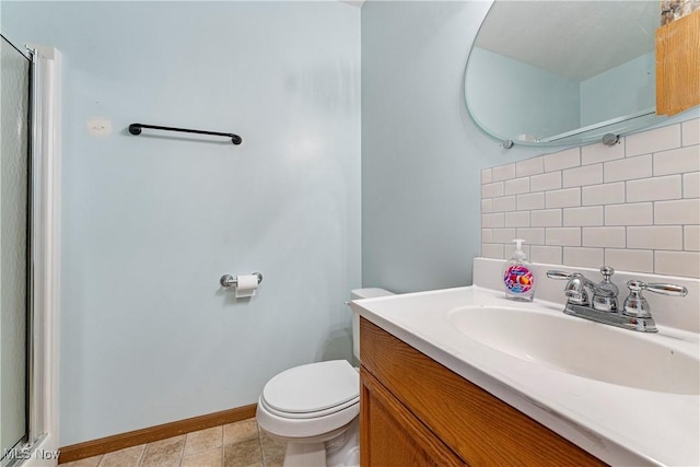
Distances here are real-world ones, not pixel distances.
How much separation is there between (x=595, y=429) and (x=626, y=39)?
2.80ft

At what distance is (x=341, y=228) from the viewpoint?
1719 millimetres

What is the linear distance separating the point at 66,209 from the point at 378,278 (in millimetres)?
1499

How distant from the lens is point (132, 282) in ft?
4.31

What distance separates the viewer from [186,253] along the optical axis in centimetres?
140

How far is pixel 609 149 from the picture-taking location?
0.66 meters

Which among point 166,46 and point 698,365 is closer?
point 698,365

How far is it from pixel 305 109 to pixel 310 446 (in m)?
1.64

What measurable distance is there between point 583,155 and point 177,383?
1.87 meters

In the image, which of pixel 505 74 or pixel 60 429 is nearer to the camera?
pixel 505 74

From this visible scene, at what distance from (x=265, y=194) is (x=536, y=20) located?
1.32 metres

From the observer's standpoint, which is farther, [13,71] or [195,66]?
[195,66]

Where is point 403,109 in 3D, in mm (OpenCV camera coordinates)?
(266, -619, 1390)

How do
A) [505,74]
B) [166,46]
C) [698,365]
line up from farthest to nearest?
[166,46] > [505,74] > [698,365]

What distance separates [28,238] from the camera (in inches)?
45.3

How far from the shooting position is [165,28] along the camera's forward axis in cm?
137

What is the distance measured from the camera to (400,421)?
1.93ft

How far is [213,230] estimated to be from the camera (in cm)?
144

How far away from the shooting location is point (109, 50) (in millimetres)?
1281

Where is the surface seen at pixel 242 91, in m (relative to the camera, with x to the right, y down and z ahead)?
(-0.58, -0.77, 1.50)

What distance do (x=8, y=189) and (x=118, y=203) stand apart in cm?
33

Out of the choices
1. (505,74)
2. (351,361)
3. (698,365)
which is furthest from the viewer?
(351,361)

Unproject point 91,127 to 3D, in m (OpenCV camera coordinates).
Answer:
(-1.17, -0.48, 1.25)
